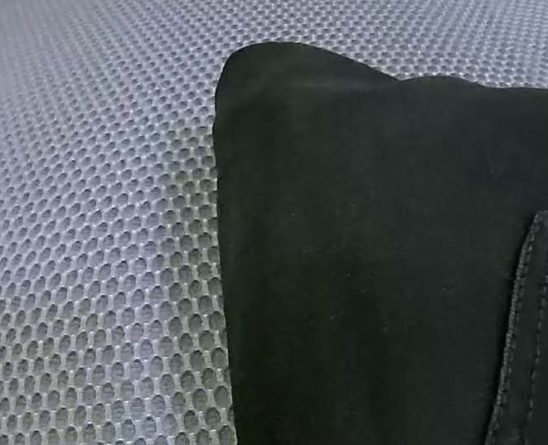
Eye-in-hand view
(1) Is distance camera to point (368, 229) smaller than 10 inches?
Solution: Yes
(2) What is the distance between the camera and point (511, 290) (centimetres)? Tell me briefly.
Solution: From the viewpoint of this photo, point (511, 290) is 10.0 centimetres away.
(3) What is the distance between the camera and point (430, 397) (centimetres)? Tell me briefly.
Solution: Seen from the camera, point (430, 397) lies at a depth of 9.1 centimetres.
